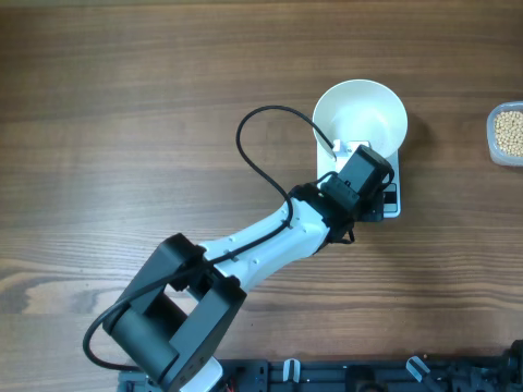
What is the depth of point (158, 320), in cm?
45.8
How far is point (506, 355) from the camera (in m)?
0.715
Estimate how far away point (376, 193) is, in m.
0.781
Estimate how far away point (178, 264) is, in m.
0.445
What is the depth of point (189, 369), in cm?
44.9
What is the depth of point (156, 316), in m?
0.460
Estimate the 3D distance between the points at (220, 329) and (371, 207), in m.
0.392
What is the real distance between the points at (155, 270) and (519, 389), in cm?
56.3
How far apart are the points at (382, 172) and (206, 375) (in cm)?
35.0
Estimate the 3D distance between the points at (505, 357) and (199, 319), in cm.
47.7
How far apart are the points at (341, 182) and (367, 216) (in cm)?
14.0
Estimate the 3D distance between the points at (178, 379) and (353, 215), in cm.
33.5
